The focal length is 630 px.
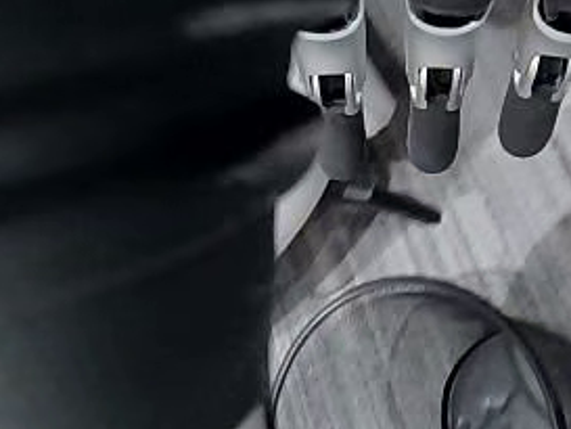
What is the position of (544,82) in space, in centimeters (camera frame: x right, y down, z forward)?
(6.1, -3.1, 14.0)

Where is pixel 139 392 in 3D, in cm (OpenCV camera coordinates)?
(-1.3, 1.6, 6.0)

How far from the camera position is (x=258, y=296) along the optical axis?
0.07 metres

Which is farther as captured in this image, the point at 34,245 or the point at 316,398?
the point at 316,398

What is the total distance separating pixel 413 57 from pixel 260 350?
0.301 ft

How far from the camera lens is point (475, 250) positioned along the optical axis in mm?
618

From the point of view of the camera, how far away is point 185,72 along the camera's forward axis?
54mm

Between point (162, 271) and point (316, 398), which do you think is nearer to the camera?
point (162, 271)

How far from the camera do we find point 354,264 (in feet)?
2.37

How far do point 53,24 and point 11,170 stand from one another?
0.01 meters

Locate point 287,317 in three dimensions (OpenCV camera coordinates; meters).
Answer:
(0.004, 0.124, 0.780)

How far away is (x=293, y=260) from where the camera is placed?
79.0cm

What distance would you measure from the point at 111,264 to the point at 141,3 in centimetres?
2.1

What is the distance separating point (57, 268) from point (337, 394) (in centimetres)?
68.6

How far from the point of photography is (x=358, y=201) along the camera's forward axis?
692 millimetres

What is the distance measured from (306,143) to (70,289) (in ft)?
0.08

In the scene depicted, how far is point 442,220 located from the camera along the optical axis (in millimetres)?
651

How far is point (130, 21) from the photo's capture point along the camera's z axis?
4.9cm

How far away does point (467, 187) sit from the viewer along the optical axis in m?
0.64
